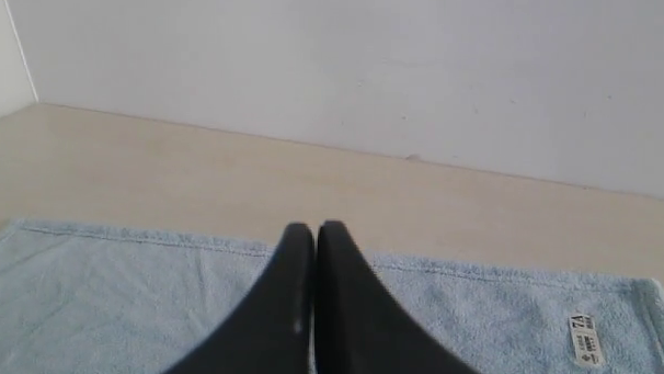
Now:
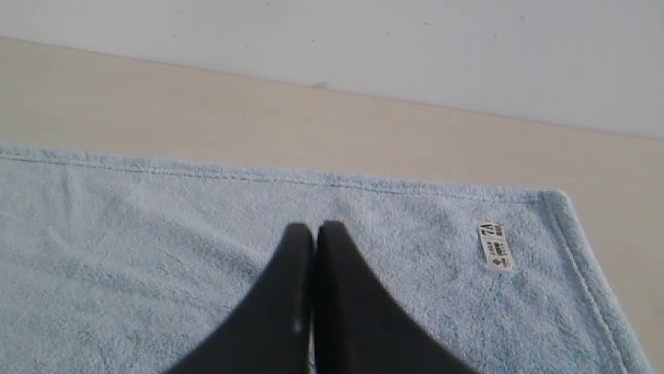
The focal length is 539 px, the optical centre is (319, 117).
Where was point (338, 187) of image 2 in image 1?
[432, 273]
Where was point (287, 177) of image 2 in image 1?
[385, 261]
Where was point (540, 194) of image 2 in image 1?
[633, 283]
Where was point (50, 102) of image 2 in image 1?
[181, 184]
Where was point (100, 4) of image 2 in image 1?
[217, 91]
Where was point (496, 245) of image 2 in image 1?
[586, 339]
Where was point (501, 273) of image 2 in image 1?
[590, 370]
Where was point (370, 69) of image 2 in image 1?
[460, 145]
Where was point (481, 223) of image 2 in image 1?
[572, 314]
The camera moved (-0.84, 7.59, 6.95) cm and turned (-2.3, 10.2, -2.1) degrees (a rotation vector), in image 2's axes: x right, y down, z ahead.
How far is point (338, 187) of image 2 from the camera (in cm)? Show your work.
Same point in image 1: (432, 273)
Lens distortion: small
Corrected for the turn = (432, 273) rotated by (2.3, -10.2, 2.1) degrees = (329, 249)
Disparity in y = 249 - 187 = 62 px
Pixels from centre = 249 - 117 = 132 px
Depth = (focal length * move down - pixels from centre * move ahead) / disparity = (539 * 7.59 - 132 * 6.95) / 62 = (4091.01 - 917.4) / 62 = 3173.61 / 62 = 51.2 cm
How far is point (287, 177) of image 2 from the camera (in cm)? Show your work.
Same point in image 1: (385, 261)
Lens distortion: small
Corrected for the turn = (385, 261) rotated by (2.3, -10.2, 2.1) degrees = (284, 238)
Disparity in y = 238 - 177 = 61 px
Pixels from centre = 238 - 117 = 121 px
Depth = (focal length * move down - pixels from centre * move ahead) / disparity = (539 * 7.59 - 121 * 6.95) / 61 = (4091.01 - 840.95) / 61 = 3250.06 / 61 = 53.3 cm
